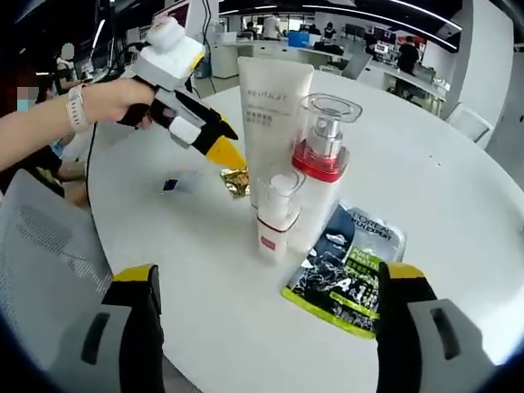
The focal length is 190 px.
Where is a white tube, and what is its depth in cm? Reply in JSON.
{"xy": [272, 85], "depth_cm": 12.2}
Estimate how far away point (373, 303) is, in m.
0.154
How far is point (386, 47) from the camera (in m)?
2.926
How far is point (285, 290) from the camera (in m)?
0.176
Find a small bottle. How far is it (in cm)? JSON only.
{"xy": [278, 210], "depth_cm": 13.0}
